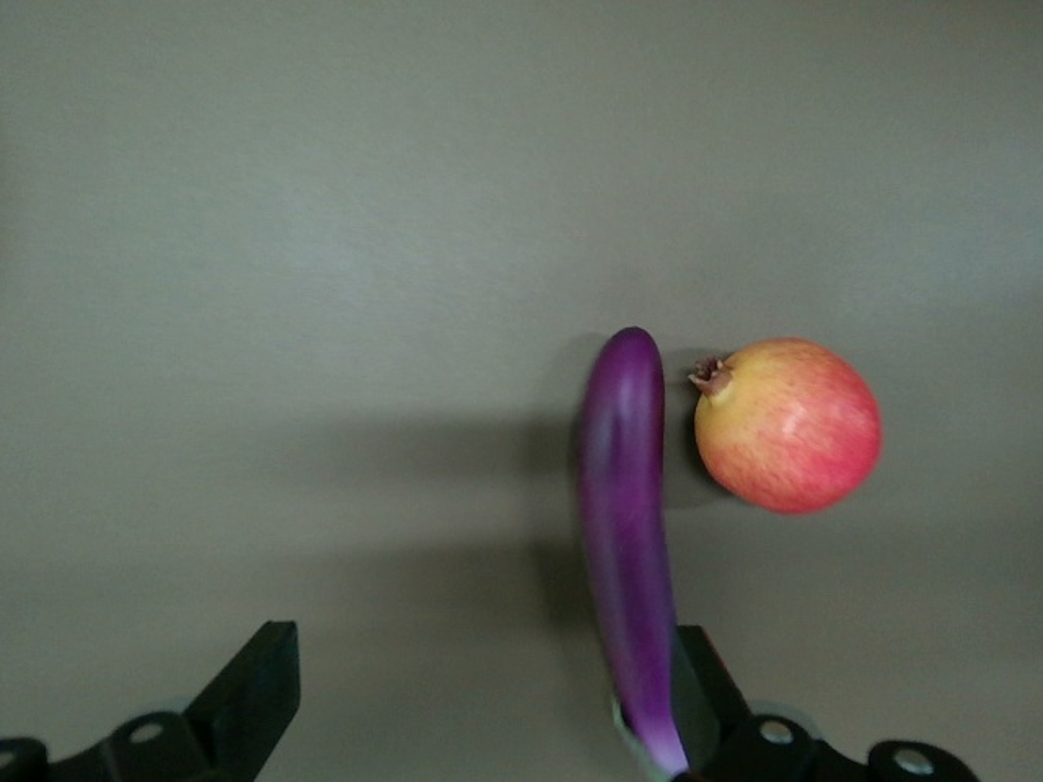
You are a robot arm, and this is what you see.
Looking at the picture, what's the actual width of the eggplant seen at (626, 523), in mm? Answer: 39 millimetres, roughly.
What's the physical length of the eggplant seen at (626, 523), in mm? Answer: Approximately 200 millimetres.
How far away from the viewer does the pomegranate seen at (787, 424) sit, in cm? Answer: I'd estimate 25.8 centimetres.
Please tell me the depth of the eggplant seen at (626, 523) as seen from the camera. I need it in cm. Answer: Roughly 29.0 centimetres from the viewpoint.
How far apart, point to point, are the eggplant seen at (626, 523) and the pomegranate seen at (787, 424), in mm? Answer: 84 millimetres or so.
